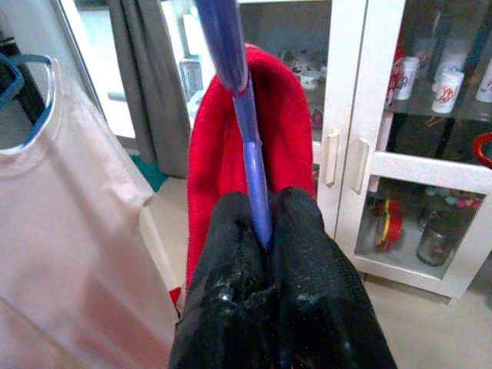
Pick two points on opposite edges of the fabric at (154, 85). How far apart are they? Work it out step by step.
Actual span ≈ 20.8 cm
Opposite edges: (125, 93), (179, 80)
Apparent span = √((179 - 125)² + (93 - 80)²) = 56 px
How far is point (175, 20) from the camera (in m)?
1.092
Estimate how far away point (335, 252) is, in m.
0.067
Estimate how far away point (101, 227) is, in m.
0.444
